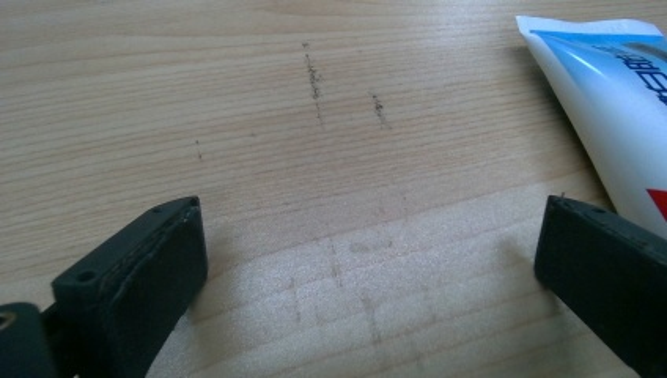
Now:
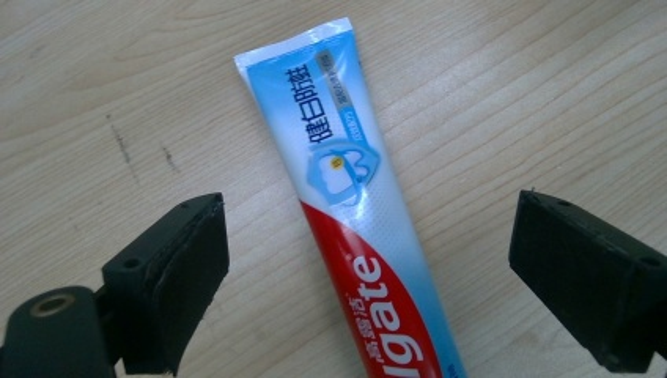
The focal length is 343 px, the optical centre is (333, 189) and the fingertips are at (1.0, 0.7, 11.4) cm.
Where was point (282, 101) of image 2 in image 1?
[608, 65]
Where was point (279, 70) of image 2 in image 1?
[581, 42]
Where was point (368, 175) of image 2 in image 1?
out of view
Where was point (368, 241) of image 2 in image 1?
out of view
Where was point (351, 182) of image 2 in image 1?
out of view
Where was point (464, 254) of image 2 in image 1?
out of view
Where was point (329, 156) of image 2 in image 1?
out of view
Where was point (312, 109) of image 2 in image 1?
[658, 81]
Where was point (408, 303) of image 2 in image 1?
out of view
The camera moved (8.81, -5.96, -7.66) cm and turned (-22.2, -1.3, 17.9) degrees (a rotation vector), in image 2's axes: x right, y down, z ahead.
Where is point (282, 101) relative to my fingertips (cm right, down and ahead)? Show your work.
Same point in image 1: (608, 65)
Lens distortion: small
With the camera's turn undone = (608, 65) rotated by (22.2, 1.3, -17.9) degrees = (623, -249)
Shift in y = -249 − 101 = -350 px
Pixels from centre = -249 − 189 = -438 px
Depth = (focal length × move down − pixels from centre × move ahead) ÷ shift = (343 × (-5.96) − (-438) × (-7.66)) ÷ (-350) = (-2044.28 − 3355.08) ÷ (-350) = -5399.36 ÷ (-350) = 15.4 cm
Right of the camera = (x − centre x) × depth ÷ focal length = (282 − 333) × 15.4 ÷ 343 = -2.3 cm
Down from the camera = (y − centre y) × depth ÷ focal length = (101 − 189) × 15.4 ÷ 343 = -4.0 cm
From the fingertips = (right, down, depth) − fingertips = (-2.3, -4.0, 15.4) − (1.0, 0.7, 11.4) = (-3.3, -4.7, 4.0) cm
Would closing now pinch that exact spot? no
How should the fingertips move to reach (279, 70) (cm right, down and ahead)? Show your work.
Same point in image 1: (581, 42)
Lens distortion: small
With the camera's turn undone = (581, 42) rotated by (22.2, 1.3, -17.9) degrees = (585, -277)
Shift in y = -277 − 70 = -347 px
Pixels from centre = -277 − 189 = -466 px
Depth = (focal length × move down − pixels from centre × move ahead) ÷ shift = (343 × (-5.96) − (-466) × (-7.66)) ÷ (-347) = (-2044.28 − 3569.56) ÷ (-347) = -5613.84 ÷ (-347) = 16.2 cm
Right of the camera = (x − centre x) × depth ÷ focal length = (279 − 333) × 16.2 ÷ 343 = -2.6 cm
Down from the camera = (y − centre y) × depth ÷ focal length = (70 − 189) × 16.2 ÷ 343 = -5.6 cm
From the fingertips = (right, down, depth) − fingertips = (-2.6, -5.6, 16.2) − (1.0, 0.7, 11.4) = (-3.6, -6.3, 4.8) cm
Would closing now pinch that exact spot? no
